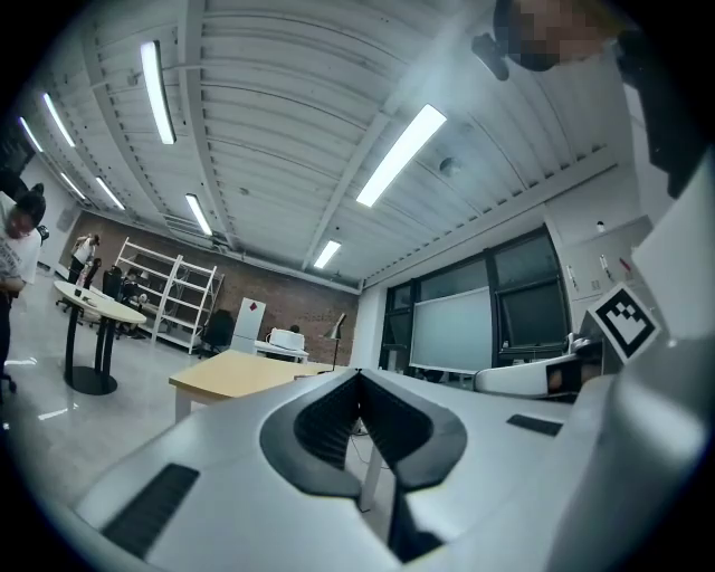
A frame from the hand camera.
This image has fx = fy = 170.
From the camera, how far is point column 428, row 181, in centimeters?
That's 171.5 cm.
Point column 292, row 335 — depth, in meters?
That's 2.429 m.
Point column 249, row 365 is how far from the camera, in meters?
0.952 m, roughly.
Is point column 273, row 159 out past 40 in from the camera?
yep
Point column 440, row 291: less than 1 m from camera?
nope
